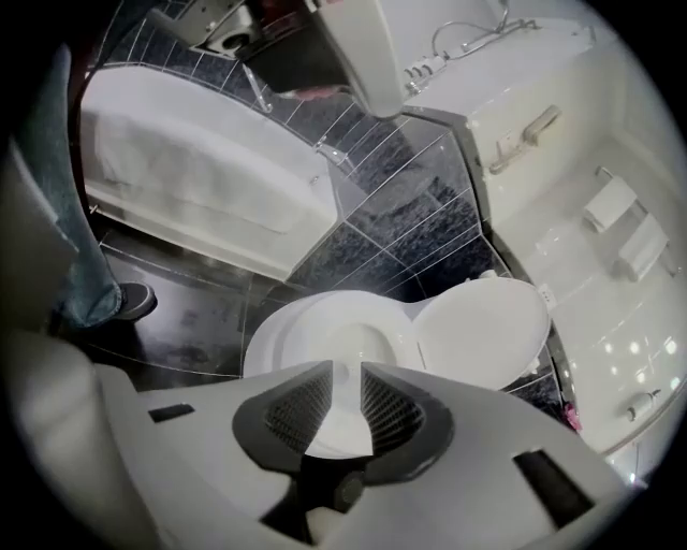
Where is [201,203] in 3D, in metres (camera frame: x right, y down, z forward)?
(-0.440, -0.233, 0.372)

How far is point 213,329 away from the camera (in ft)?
1.45

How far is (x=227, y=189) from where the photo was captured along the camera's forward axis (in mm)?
367

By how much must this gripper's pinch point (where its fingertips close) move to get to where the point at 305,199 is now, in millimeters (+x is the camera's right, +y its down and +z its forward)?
(-119, -309, 370)

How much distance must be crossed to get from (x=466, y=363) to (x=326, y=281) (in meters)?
0.66

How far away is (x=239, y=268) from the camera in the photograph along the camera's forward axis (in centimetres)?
60.3

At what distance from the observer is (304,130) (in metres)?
0.77

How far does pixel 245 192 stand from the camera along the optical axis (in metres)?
0.39

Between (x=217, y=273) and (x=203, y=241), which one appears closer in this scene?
(x=203, y=241)

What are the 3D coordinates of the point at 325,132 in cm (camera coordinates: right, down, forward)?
(-11.9, -91.4, 80.0)

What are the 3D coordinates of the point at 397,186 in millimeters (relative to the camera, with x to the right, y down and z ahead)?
(156, -276, 428)

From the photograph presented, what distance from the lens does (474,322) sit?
42.6 centimetres

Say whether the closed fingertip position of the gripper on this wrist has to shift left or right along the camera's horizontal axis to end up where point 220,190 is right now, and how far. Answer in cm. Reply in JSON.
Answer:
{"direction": "left", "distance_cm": 35.0}

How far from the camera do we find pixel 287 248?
60.3 cm

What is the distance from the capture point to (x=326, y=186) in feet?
2.25

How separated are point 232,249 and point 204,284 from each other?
0.16 m

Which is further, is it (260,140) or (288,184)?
(260,140)

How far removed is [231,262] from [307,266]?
31.7 cm

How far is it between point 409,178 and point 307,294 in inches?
26.08

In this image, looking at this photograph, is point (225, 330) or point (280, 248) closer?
point (225, 330)

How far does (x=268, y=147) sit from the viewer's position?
0.52m

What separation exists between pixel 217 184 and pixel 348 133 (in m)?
0.89

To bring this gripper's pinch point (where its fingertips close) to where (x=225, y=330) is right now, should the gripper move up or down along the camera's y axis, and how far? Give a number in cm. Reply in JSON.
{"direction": "down", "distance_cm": 12.2}

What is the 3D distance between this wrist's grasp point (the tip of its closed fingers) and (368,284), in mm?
786

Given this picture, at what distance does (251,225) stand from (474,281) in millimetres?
772
